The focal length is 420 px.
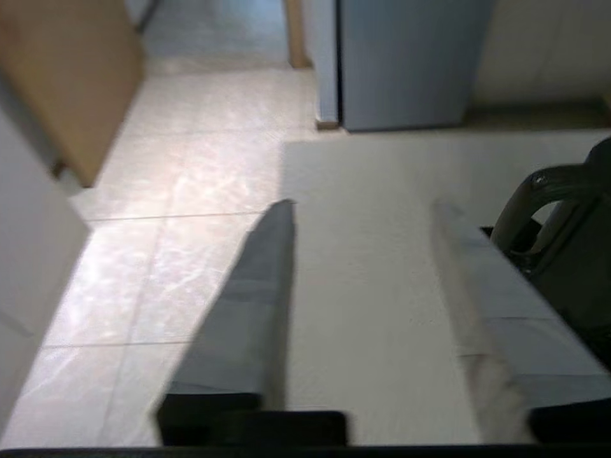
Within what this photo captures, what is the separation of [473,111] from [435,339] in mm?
1325

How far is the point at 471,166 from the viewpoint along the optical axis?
2.391 feet

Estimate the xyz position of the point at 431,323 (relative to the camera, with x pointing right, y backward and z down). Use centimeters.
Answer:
(18.0, -57.6, 13.5)

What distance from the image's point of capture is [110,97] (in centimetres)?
220.0

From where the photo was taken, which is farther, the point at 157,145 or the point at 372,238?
the point at 157,145

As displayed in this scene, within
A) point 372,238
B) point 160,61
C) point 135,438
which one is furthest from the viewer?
point 160,61

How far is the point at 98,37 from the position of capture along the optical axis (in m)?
2.14

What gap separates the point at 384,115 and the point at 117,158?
4.502 feet

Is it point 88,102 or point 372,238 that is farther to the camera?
point 88,102

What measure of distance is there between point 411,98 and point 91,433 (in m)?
1.52

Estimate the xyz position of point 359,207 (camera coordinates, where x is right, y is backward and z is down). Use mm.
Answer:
(92, -688, -35)

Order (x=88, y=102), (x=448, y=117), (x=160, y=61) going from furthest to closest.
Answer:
(x=160, y=61)
(x=88, y=102)
(x=448, y=117)

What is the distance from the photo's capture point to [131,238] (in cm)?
177.6

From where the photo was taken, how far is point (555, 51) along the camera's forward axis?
1442 millimetres

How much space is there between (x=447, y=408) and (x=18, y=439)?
1.37 metres

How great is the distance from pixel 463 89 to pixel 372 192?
98.1cm

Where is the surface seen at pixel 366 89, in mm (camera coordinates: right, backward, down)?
(216, -1420, -480)

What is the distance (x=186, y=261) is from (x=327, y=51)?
950mm

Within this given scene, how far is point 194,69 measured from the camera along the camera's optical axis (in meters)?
2.61

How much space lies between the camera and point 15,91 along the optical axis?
1629 millimetres

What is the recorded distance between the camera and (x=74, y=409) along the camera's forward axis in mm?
1343

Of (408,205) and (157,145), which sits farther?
(157,145)

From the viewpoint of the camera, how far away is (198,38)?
9.421 feet
